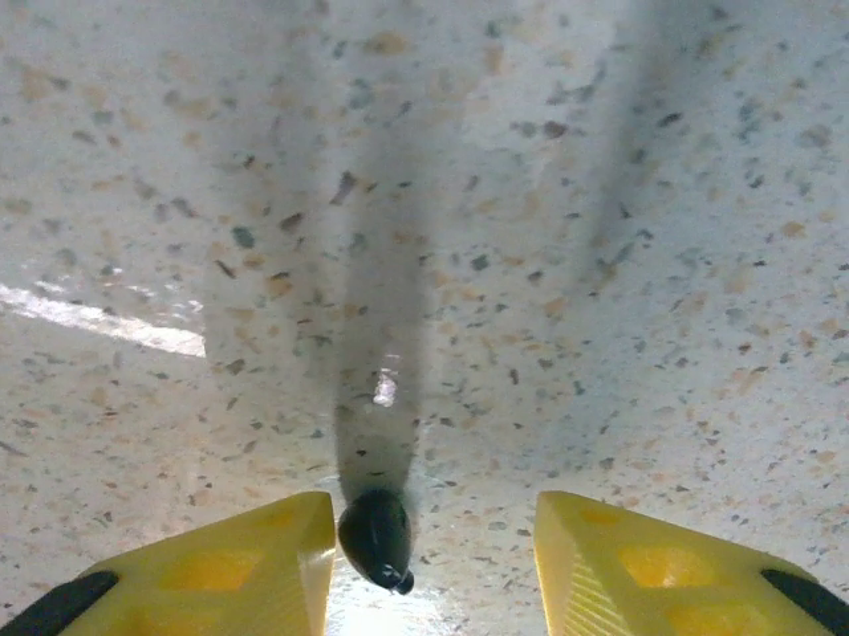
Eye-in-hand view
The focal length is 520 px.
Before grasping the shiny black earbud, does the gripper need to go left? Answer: Yes.
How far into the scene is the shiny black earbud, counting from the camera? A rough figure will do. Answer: 9 cm.
